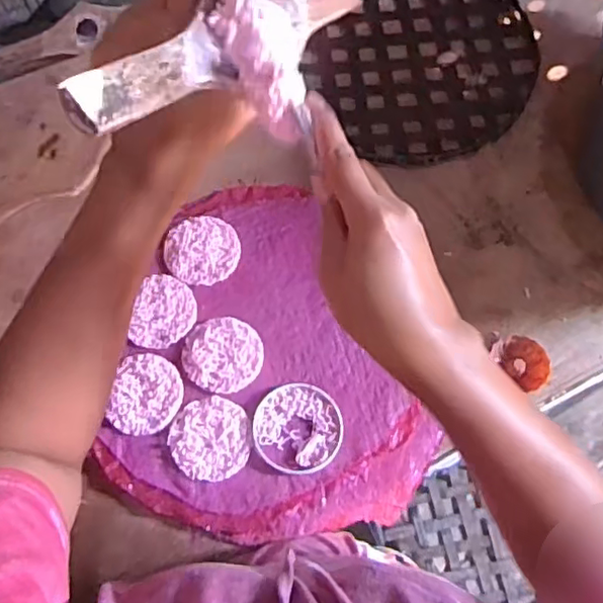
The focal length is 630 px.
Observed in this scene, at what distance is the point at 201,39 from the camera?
337 mm

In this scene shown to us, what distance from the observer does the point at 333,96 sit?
805 millimetres

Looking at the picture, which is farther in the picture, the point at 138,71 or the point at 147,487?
the point at 147,487

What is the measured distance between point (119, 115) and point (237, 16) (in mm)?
100

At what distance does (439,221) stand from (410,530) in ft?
2.262

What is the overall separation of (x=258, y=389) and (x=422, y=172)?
0.334 m

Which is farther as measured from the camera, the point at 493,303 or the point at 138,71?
the point at 493,303

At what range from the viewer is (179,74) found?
31.9cm

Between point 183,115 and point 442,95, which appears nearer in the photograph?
point 183,115

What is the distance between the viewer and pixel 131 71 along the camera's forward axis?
0.295 metres

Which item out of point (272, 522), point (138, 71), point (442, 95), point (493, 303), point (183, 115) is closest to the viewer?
point (138, 71)

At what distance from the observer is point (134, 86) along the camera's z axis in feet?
0.963

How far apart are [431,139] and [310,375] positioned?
34.2 centimetres

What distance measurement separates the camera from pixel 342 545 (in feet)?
1.874

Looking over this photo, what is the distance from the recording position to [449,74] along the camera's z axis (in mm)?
825

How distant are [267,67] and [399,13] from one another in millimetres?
616

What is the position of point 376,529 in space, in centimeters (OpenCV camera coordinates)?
(14.0, 42.2, 116.4)

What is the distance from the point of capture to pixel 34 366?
0.388 metres

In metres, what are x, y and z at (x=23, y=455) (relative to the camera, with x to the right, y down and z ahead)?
(-0.174, 0.096, 0.393)

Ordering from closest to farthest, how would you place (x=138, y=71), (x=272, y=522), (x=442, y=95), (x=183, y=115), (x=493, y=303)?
(x=138, y=71)
(x=183, y=115)
(x=272, y=522)
(x=493, y=303)
(x=442, y=95)

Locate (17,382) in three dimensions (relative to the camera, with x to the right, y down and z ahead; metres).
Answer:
(-0.174, 0.050, 0.387)

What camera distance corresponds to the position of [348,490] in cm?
60.8

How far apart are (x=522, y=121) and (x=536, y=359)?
1.062 feet
